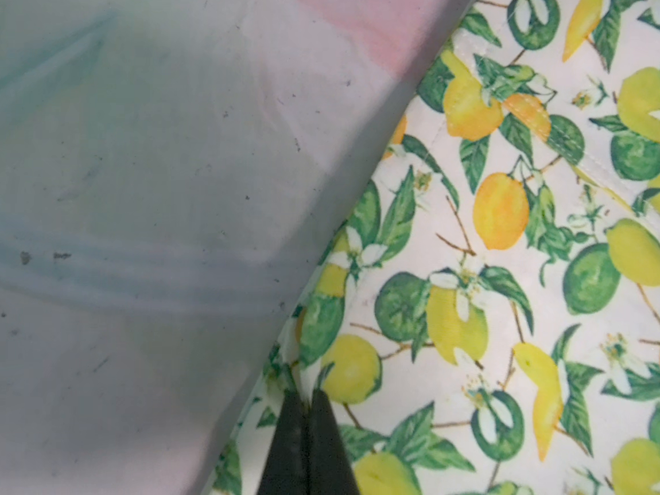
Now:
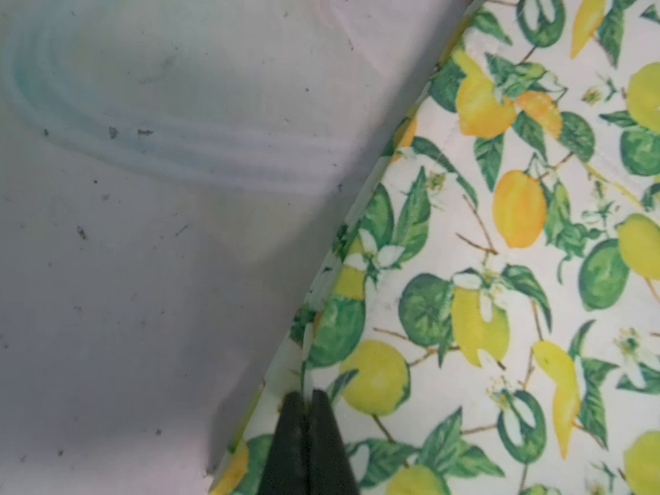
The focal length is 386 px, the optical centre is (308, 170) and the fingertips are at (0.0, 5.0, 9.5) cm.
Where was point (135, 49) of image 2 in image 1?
[53, 162]
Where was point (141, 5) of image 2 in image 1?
[61, 112]
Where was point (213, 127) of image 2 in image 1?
[140, 246]
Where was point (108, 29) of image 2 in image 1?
[22, 141]
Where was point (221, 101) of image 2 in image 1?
[149, 216]
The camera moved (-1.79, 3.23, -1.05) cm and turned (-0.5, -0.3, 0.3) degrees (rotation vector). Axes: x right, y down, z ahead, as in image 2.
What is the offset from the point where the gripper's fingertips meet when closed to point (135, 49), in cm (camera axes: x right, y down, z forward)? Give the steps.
Match in image 1: (53, 162)
Lens distortion: small
Corrected for the turn = (53, 162) rotated by (0.5, 0.3, -0.3) degrees = (56, 160)
Shift in y = 160 − 49 = 111 px
Pixels from centre = 160 − 170 = -10 px
Depth = (focal length × move down − pixels from centre × move ahead) ÷ shift = (386 × 3.23 − (-10) × (-1.05)) ÷ 111 = (1246.78 − 10.5) ÷ 111 = 1236.28 ÷ 111 = 11.1 cm
Right of the camera ≈ -5.0 cm
Down from the camera ≈ -3.3 cm
Offset = (right, down, depth) − fingertips = (-5.0, -3.3, 11.1) − (0.0, 5.0, 9.5) = (-5.0, -8.3, 1.6) cm
If I closed now, would that point be between the fingertips? no
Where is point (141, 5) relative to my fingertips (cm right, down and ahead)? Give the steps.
Match in image 1: (61, 112)
Lens distortion: small
Corrected for the turn = (61, 112) rotated by (0.5, 0.3, -0.3) degrees = (63, 110)
Shift in y = 110 − 5 = 105 px
Pixels from centre = 110 − 170 = -60 px
Depth = (focal length × move down − pixels from centre × move ahead) ÷ shift = (386 × 3.23 − (-60) × (-1.05)) ÷ 105 = (1246.78 − 63) ÷ 105 = 1183.78 ÷ 105 = 11.3 cm
Right of the camera ≈ -4.9 cm
Down from the camera ≈ -4.5 cm
Offset = (right, down, depth) − fingertips = (-4.9, -4.5, 11.3) − (0.0, 5.0, 9.5) = (-4.9, -9.5, 1.8) cm
If I closed now, would that point be between the fingertips? no
